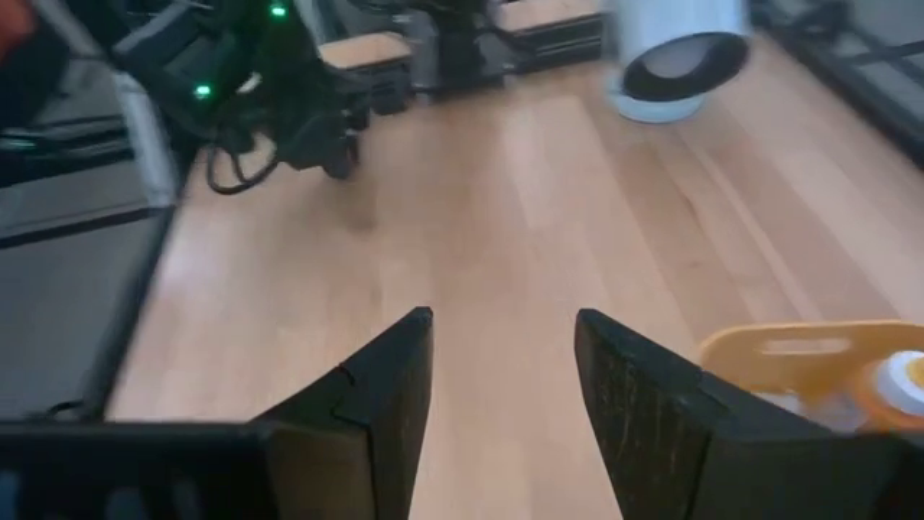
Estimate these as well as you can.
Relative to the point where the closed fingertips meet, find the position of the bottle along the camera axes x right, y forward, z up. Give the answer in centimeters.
(19.2, 11.6, -5.3)
